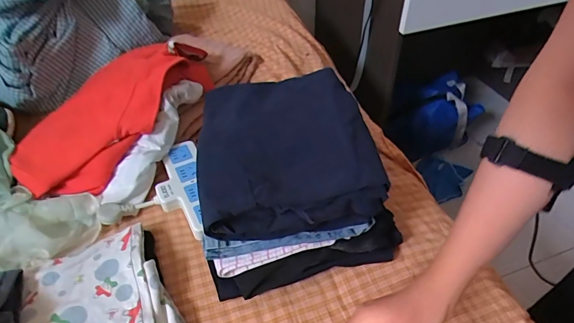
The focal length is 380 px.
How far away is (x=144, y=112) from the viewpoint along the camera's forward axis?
583mm

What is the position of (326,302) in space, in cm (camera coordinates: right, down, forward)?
(4.9, 17.5, 47.2)

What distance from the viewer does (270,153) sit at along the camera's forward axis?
1.428ft

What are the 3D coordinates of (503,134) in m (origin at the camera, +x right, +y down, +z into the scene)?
(0.200, -0.025, 0.349)

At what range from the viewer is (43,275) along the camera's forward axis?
1.557ft

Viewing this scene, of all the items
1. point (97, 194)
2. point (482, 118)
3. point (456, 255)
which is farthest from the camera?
point (482, 118)

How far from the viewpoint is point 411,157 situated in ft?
4.518

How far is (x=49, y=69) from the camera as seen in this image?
2.226 feet

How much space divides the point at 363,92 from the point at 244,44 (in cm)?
43.0

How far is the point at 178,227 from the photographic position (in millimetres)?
555

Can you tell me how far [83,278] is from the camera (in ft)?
1.560

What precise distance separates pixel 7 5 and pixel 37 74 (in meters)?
0.113

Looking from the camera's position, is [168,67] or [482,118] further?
[482,118]

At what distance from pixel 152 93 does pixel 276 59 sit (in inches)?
12.29

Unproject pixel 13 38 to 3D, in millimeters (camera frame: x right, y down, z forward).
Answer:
(-447, -201, 620)

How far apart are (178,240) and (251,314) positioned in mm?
155

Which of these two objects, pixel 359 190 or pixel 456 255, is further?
pixel 359 190

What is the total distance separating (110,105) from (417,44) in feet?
2.632

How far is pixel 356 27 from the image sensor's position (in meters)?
1.711

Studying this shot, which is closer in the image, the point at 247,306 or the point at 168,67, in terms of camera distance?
the point at 247,306

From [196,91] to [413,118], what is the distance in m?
0.874

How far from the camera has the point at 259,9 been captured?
3.199 ft

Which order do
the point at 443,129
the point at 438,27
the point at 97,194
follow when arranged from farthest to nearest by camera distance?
the point at 443,129, the point at 438,27, the point at 97,194
